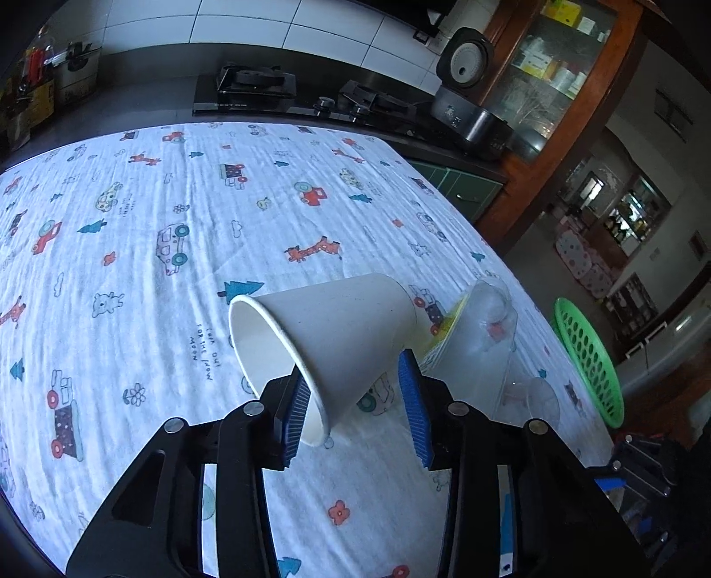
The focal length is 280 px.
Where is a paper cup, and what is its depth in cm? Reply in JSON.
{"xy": [344, 332], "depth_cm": 11.2}
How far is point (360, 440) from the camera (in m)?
0.140
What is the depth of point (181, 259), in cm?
16.9
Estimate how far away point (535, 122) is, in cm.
83.6
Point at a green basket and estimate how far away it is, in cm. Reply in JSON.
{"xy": [573, 330], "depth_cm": 44.2}
